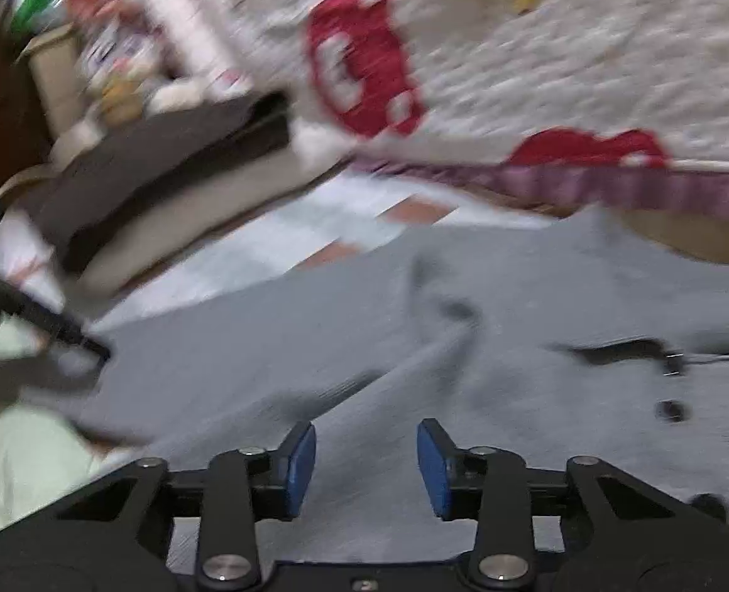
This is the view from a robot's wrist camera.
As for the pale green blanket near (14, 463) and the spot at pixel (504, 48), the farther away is the spot at pixel (504, 48).
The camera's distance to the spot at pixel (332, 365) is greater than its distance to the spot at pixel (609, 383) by 6.2 cm.
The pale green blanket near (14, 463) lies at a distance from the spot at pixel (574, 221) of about 50.9 cm.
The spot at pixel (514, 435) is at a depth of 24.3 cm.
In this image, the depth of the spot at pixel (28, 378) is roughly 36.3 cm.
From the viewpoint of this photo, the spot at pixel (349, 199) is 58.3 cm away.
